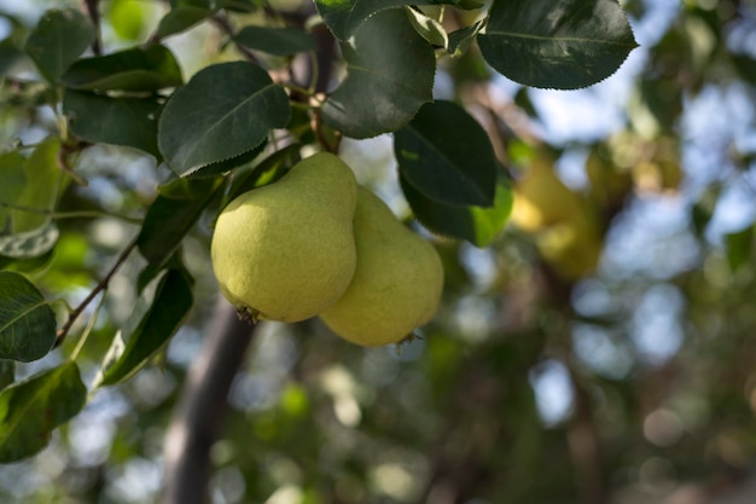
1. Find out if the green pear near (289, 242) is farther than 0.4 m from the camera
Yes.
